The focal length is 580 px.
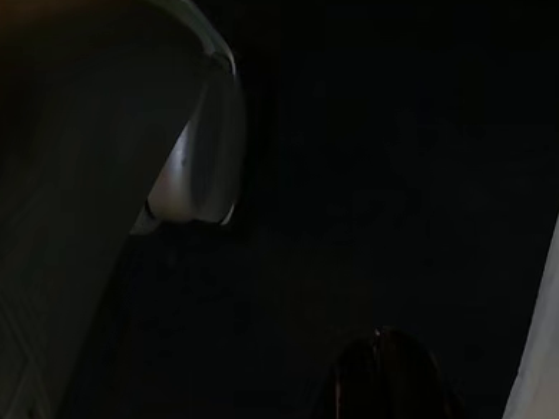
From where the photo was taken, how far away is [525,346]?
1.967ft

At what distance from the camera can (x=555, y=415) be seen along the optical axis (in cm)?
61.9

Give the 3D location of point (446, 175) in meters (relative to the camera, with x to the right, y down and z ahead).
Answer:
(0.165, -0.033, 0.564)

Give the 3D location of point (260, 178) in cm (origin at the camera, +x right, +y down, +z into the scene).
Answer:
(-1.8, -3.0, 58.5)

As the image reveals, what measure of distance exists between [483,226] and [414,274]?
0.282 ft

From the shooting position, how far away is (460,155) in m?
0.56

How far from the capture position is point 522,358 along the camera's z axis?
0.61 metres

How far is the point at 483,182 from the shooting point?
22.16 inches

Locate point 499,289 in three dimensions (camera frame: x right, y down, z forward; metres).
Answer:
(0.231, 0.083, 0.589)

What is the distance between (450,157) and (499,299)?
161 mm

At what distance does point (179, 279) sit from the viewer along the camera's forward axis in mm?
597

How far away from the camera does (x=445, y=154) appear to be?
1.842 feet

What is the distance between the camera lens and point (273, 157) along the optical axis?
58.0cm

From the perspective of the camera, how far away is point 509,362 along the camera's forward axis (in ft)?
1.96
